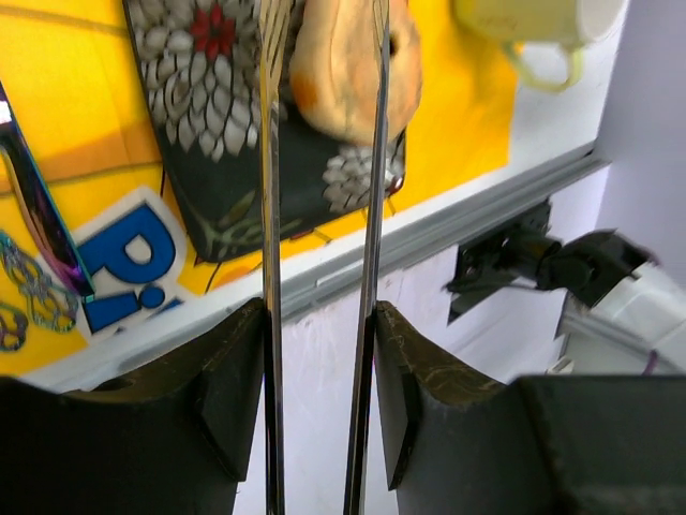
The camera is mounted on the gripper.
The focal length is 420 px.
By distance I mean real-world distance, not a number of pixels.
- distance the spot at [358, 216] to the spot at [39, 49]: 0.247 metres
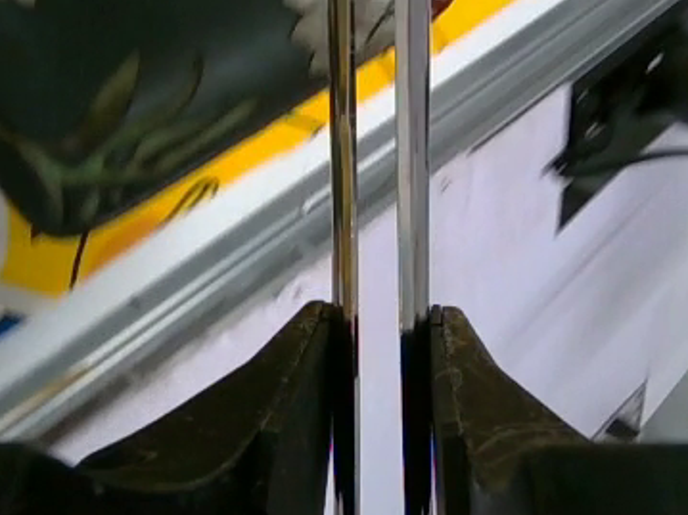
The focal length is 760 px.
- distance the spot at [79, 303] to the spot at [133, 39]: 0.097 metres
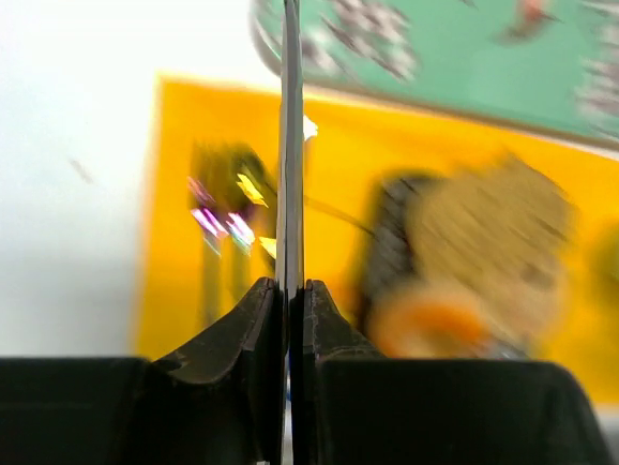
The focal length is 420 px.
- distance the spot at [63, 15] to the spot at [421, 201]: 0.286 metres
